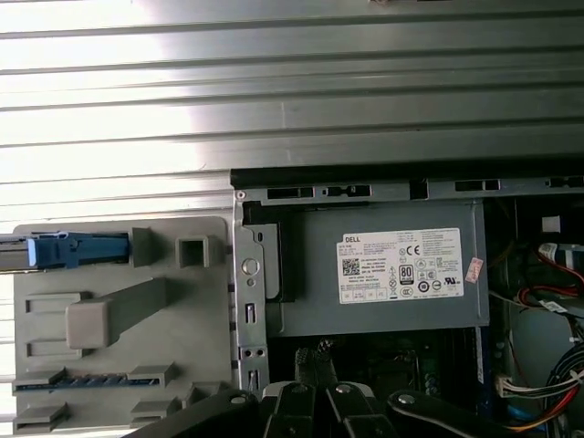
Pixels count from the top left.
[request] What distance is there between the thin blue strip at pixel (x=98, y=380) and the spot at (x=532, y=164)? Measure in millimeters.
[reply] 405
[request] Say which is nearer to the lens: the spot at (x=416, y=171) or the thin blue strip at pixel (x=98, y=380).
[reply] spot at (x=416, y=171)
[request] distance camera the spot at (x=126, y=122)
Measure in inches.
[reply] 14.9
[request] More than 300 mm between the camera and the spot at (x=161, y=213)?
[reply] yes
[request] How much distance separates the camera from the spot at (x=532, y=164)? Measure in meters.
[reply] 0.213
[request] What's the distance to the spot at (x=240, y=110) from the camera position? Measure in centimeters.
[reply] 38.0
